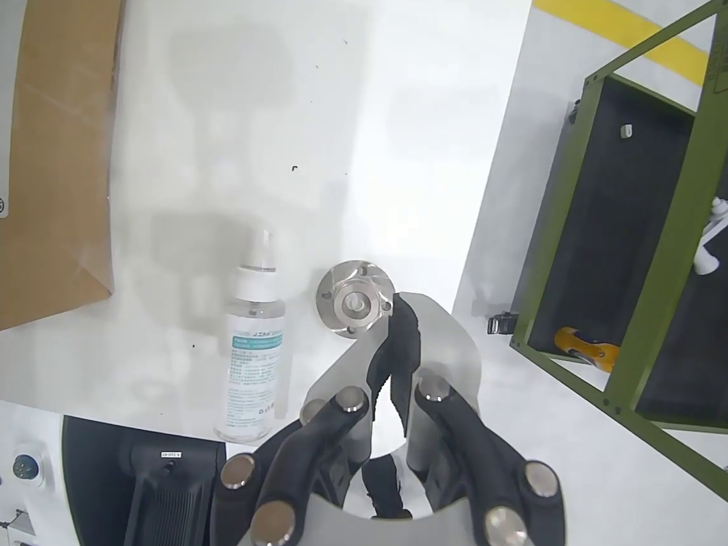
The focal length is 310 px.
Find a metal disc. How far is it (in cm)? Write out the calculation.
Position in the image: (355, 303)
Opposite edges: (321, 320), (384, 273)
Size in the image = sqrt((384 - 321)**2 + (320 - 273)**2) = 79 px
Real size ~ 5.4 cm
Distance = focal length * real size / size in the image = 310 * 5.4 / 79 = 21.2 cm
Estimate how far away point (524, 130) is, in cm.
78.1
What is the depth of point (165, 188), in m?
0.192
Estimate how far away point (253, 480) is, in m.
0.068
